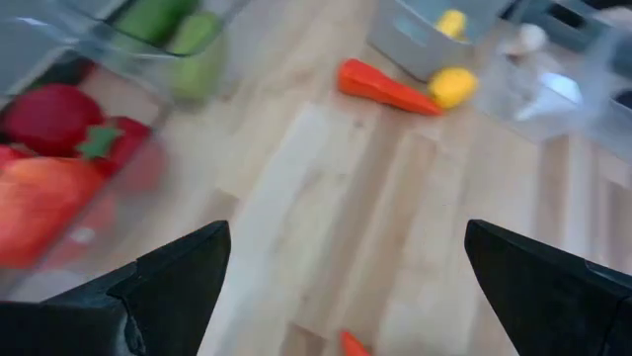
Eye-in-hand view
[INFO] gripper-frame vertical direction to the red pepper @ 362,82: up
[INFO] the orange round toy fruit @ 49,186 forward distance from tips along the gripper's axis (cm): 9
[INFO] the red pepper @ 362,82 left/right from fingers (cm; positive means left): -4
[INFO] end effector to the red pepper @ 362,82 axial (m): 0.30
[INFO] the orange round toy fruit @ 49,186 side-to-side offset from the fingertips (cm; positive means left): 18
